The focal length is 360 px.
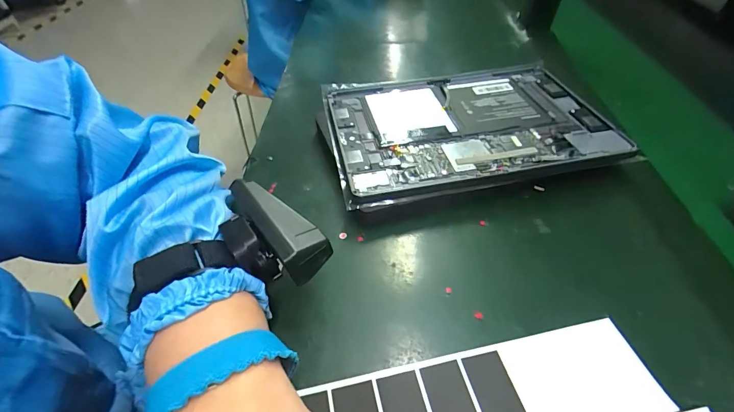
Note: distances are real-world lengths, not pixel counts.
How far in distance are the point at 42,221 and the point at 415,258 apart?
9.49 inches

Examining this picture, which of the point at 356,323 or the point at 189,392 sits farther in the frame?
the point at 356,323

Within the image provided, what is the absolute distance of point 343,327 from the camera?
24.3 centimetres

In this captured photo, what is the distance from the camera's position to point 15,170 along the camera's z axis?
0.19 m

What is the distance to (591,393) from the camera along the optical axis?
21.0 cm

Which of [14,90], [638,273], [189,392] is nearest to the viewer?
[189,392]

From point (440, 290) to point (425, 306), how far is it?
0.63 inches

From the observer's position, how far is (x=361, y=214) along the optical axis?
291 millimetres

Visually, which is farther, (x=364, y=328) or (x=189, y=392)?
(x=364, y=328)

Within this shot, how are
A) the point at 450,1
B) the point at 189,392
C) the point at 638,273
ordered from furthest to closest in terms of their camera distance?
the point at 450,1 > the point at 638,273 > the point at 189,392

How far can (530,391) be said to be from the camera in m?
0.21

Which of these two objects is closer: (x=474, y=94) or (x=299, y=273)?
(x=299, y=273)

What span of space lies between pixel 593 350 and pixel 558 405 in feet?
0.15

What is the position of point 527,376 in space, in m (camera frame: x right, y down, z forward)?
(0.096, 0.102, 0.218)

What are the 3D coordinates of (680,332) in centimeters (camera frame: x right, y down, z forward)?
(20.4, 8.3, 23.7)

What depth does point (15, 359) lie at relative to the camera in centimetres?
18.6

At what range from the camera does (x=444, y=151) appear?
1.074 ft

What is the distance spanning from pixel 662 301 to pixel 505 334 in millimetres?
118

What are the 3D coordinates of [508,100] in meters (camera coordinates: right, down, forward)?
(0.148, -0.111, 0.382)

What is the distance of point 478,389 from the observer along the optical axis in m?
0.21

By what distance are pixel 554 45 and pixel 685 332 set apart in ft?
1.50

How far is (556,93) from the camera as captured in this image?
1.278 ft

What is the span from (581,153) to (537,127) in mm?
51
